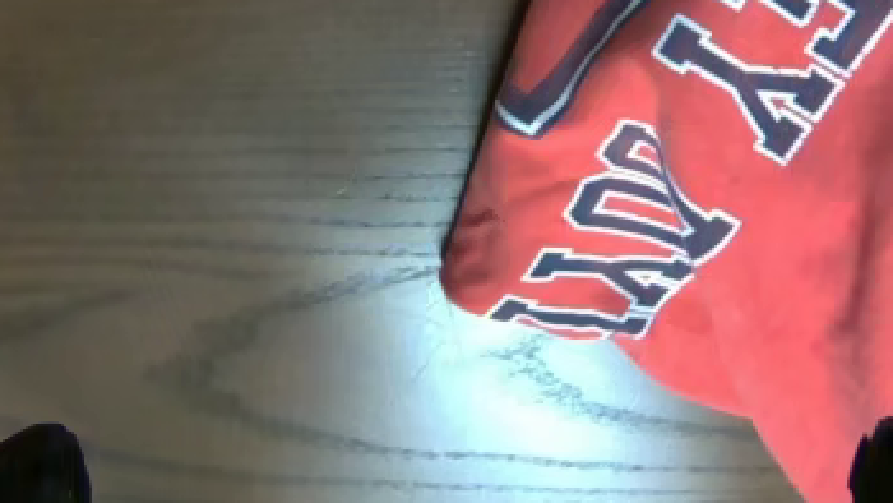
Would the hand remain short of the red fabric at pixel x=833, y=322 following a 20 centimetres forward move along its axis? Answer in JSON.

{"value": false}

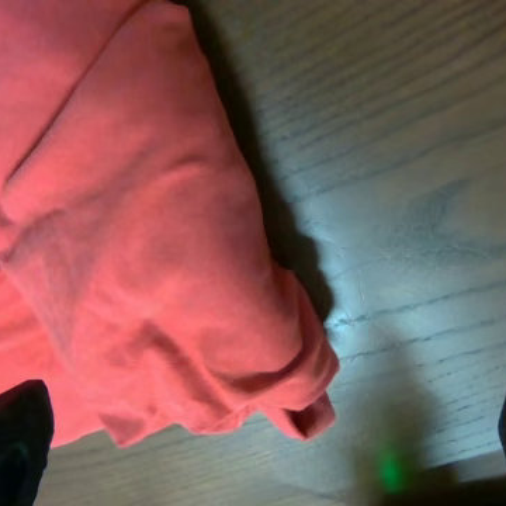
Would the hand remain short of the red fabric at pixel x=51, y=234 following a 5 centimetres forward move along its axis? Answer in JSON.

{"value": true}

